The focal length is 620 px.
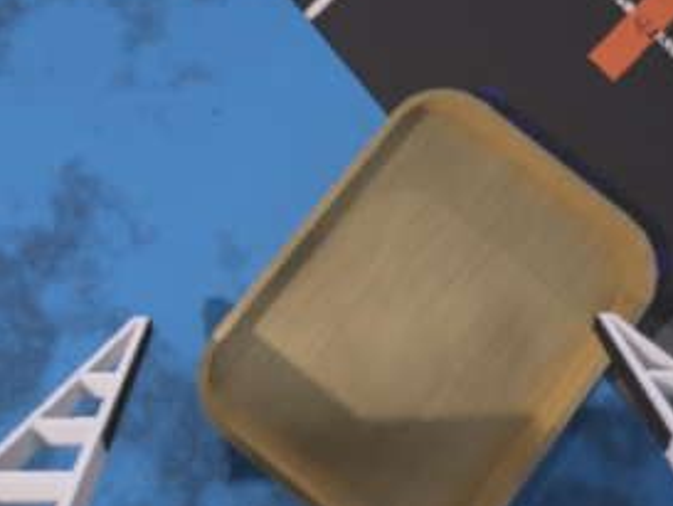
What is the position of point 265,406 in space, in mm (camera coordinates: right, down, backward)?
(-20, 41, -171)

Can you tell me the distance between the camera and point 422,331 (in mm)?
176

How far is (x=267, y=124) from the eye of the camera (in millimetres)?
178

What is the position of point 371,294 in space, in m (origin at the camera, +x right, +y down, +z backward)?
(0.009, 0.011, -0.175)

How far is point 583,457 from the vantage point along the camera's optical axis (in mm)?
182

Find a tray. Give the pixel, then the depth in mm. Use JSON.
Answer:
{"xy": [425, 334], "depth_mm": 176}

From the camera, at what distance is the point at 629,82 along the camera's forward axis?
19.1cm

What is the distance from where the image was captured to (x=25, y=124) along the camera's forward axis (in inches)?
6.75

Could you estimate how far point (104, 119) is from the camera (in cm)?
17.4

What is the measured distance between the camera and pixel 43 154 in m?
0.172

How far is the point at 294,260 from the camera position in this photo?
174 mm
